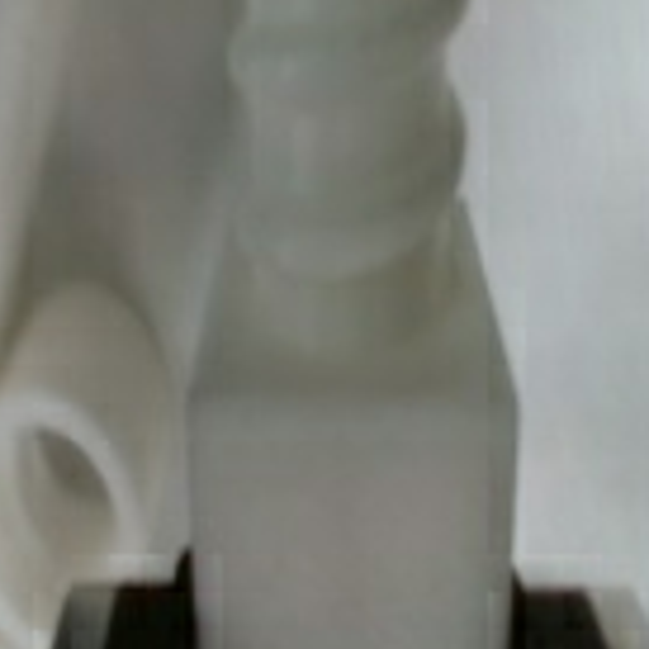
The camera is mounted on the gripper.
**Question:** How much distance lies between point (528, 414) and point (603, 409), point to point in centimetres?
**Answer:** 1.5 centimetres

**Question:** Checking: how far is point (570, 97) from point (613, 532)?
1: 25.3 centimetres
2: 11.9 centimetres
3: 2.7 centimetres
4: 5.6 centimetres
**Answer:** 4

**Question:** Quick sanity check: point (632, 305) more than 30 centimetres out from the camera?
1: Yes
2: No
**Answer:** 2

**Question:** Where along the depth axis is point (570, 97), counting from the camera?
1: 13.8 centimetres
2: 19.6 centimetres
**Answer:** 1

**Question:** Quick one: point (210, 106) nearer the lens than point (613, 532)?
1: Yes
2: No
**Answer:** 1

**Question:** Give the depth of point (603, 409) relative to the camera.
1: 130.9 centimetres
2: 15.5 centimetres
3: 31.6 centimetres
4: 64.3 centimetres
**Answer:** 2

